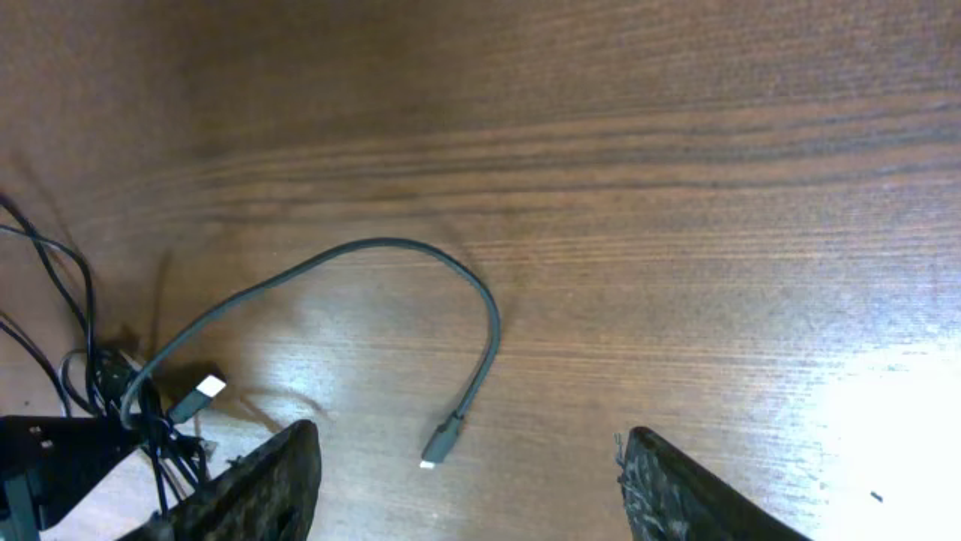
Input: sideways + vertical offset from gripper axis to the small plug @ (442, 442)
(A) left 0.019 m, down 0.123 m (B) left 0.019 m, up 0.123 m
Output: A
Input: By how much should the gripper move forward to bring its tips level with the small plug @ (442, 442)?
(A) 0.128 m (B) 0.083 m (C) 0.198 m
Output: A
